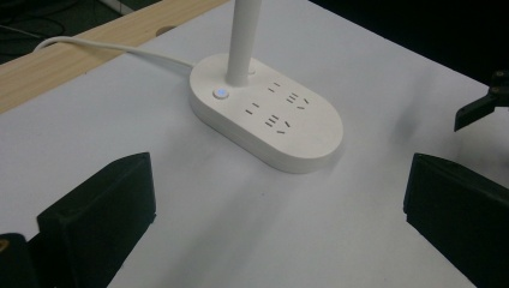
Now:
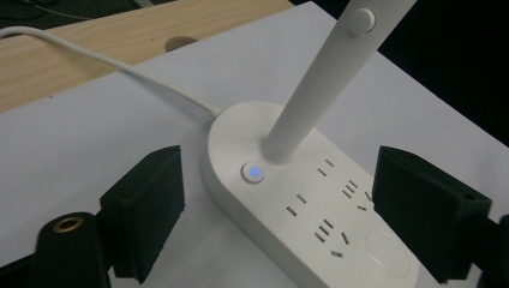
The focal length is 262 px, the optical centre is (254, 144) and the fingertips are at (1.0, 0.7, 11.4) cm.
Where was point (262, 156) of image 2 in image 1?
[227, 83]
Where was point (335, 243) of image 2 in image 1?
[280, 126]
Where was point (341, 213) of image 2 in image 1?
[285, 111]
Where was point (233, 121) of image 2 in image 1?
[205, 67]
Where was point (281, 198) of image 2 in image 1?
[241, 105]
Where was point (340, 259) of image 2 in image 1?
[283, 134]
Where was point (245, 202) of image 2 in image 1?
[216, 108]
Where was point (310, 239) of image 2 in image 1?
[262, 125]
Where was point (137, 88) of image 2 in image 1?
[140, 60]
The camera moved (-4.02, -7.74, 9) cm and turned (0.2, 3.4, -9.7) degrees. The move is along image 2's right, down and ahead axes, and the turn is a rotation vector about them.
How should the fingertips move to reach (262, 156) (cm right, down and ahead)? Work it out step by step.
Match in image 1: (227, 83)
Lens distortion: small
Corrected for the turn = (227, 83) rotated by (-0.2, -3.4, 9.7) degrees = (222, 79)
Disparity in y = 79 - 156 = -77 px
Pixels from centre = 79 - 144 = -65 px
Depth = (focal length × move down - pixels from centre × move ahead) / disparity = (262 × (-7.74) - (-65) × 9) / (-77) = (-2027.88 - (-585)) / (-77) = -1442.88 / (-77) = 18.7 cm
Right of the camera = (x - centre x) × depth / focal length = (262 - 254) × 18.7 / 262 = 0.6 cm
Down from the camera = (y - centre y) × depth / focal length = (156 - 144) × 18.7 / 262 = 0.9 cm
Offset = (right, down, depth) - fingertips = (0.6, 0.9, 18.7) - (1.0, 0.7, 11.4) = (-0.4, 0.2, 7.3) cm
Would closing now pinch that exact spot? no
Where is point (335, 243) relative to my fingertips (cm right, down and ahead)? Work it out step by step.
Match in image 1: (280, 126)
Lens distortion: small
Corrected for the turn = (280, 126) rotated by (-0.2, -3.4, 9.7) degrees = (267, 130)
Disparity in y = 130 - 243 = -113 px
Pixels from centre = 130 - 144 = -14 px
Depth = (focal length × move down - pixels from centre × move ahead) / disparity = (262 × (-7.74) - (-14) × 9) / (-113) = (-2027.88 - (-126)) / (-113) = -1901.88 / (-113) = 16.8 cm
Right of the camera = (x - centre x) × depth / focal length = (335 - 254) × 16.8 / 262 = 5.2 cm
Down from the camera = (y - centre y) × depth / focal length = (243 - 144) × 16.8 / 262 = 6.3 cm
Offset = (right, down, depth) - fingertips = (5.2, 6.3, 16.8) - (1.0, 0.7, 11.4) = (4.2, 5.6, 5.4) cm
Would closing now pinch that exact spot? no
